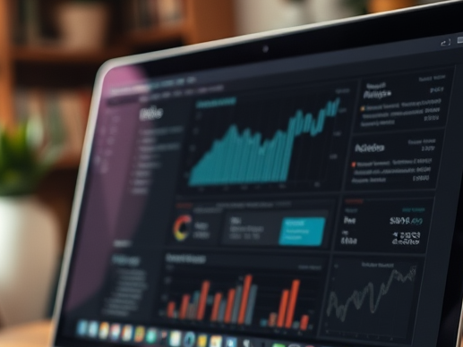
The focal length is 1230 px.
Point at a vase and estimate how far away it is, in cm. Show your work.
Pixel: (14, 257)
Endpoints: (8, 197), (21, 322)
Apparent size = sqrt((21 - 8)^2 + (322 - 197)^2) = 126 px
Actual size: about 19.5 cm
Distance = focal length * actual size / apparent size = 1230 * 19.5 / 126 = 190.4 cm
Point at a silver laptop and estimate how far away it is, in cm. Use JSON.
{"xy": [278, 253], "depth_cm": 77.2}
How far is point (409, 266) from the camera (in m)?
0.721
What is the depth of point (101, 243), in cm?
86.9
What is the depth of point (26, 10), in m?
2.160
